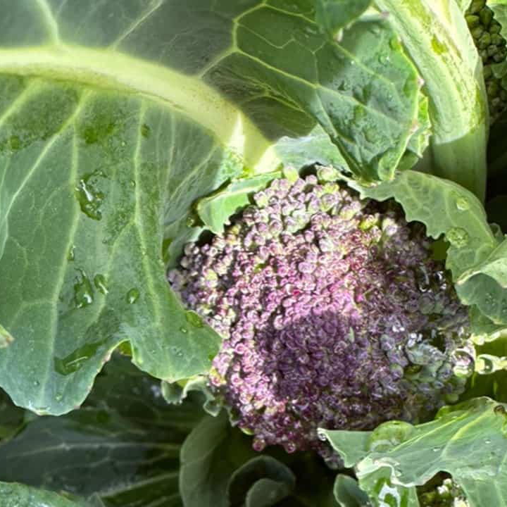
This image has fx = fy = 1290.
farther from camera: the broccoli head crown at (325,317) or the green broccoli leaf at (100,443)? the green broccoli leaf
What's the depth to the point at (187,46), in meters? 0.355 meters
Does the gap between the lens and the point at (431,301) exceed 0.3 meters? yes
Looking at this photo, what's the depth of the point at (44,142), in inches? 13.6 inches
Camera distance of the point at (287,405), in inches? 16.5 inches
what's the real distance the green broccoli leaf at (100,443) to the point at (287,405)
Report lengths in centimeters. 9.4 centimeters
